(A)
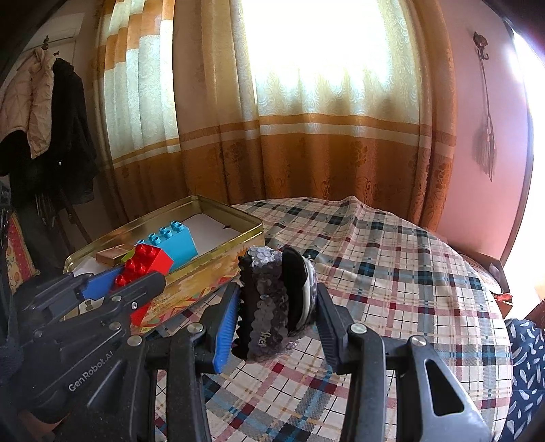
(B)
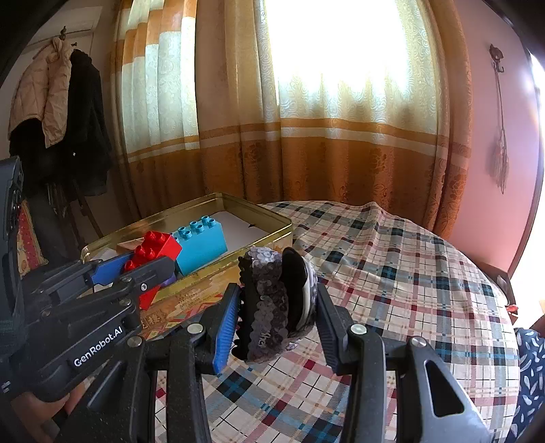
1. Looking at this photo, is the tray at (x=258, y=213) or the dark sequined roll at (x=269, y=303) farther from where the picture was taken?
tray
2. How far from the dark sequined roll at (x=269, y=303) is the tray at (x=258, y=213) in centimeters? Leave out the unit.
23.8
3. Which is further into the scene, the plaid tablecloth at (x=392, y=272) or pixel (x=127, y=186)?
pixel (x=127, y=186)
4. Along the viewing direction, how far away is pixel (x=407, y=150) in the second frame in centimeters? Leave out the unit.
51.4
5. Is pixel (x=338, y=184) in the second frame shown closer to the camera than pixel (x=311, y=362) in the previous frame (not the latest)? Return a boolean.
False
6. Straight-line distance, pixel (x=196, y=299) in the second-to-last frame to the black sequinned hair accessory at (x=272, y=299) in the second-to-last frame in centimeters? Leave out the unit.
14.7
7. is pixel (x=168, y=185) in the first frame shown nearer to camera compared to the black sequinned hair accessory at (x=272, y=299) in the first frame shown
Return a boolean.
False
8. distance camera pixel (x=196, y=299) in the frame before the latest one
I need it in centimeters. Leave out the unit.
21.7
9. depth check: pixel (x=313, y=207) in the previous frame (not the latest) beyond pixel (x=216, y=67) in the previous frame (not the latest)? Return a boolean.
False
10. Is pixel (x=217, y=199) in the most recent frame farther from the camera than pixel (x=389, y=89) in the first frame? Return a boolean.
False
